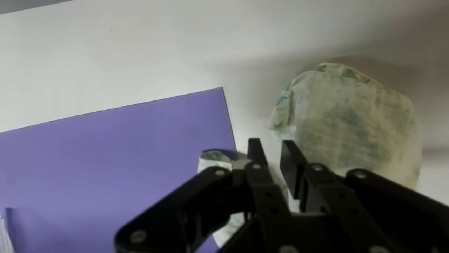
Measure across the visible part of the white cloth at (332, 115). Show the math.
True size ≈ 10.9 cm
Opposite edges: (281, 94), (421, 153)
Apparent size = sqrt((421 - 281)^2 + (153 - 94)^2) = 152 px
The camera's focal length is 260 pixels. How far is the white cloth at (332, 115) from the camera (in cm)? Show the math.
Depth = focal length * true size / apparent size = 260 * 10.9 / 152 = 18.6 cm
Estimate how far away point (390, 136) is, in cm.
17.9
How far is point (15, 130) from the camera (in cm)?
24.7
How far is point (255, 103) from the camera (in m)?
0.215
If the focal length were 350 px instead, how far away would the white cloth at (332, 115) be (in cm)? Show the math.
Depth = focal length * true size / apparent size = 350 * 10.9 / 152 = 25.1 cm
